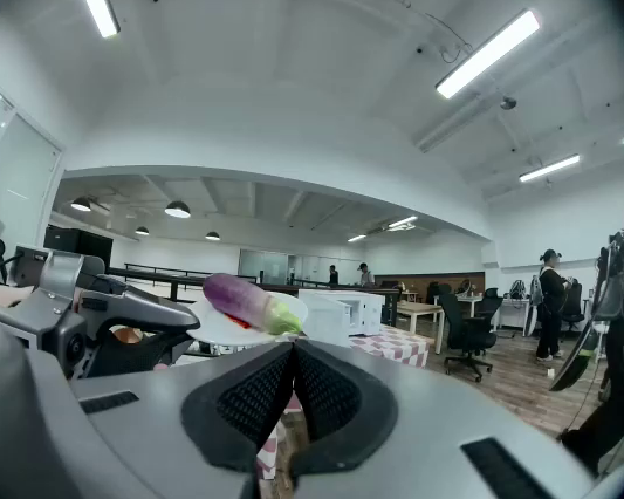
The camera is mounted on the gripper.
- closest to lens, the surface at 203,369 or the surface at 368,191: The surface at 203,369
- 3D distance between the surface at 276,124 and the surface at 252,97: 1.8 feet
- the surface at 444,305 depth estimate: 6.0 feet
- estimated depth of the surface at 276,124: 6.2 feet
